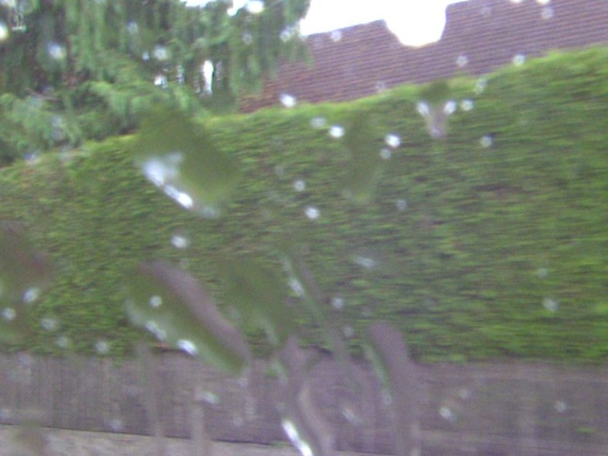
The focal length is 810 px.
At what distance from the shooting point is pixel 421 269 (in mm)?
4491

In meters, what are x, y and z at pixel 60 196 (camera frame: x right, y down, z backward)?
(-1.86, -0.21, -6.41)

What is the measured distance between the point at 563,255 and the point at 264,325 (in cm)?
197

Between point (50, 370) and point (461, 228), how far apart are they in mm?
3642

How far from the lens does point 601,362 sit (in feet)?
12.9

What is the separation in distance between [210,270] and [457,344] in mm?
1778

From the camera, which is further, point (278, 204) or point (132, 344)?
point (132, 344)

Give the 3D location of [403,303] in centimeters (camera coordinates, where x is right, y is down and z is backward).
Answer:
(57, 41, -455)

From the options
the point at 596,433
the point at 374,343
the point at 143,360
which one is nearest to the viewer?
the point at 596,433

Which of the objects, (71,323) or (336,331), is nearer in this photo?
(336,331)

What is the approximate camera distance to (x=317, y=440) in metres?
4.88

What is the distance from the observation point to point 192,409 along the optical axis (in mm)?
5457

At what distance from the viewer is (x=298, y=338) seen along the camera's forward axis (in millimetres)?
5015

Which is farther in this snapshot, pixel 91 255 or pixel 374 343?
pixel 91 255

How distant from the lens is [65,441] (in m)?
6.12

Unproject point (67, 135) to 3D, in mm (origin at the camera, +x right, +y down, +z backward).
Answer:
(-2202, -805, -7899)

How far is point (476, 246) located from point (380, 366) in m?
0.91

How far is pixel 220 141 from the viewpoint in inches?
216

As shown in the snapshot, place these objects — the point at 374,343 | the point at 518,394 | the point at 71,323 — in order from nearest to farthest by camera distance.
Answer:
1. the point at 518,394
2. the point at 374,343
3. the point at 71,323

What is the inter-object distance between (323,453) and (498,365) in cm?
126

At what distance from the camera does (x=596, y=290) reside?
394cm

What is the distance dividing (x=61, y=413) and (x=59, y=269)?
106 centimetres

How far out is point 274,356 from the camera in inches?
202
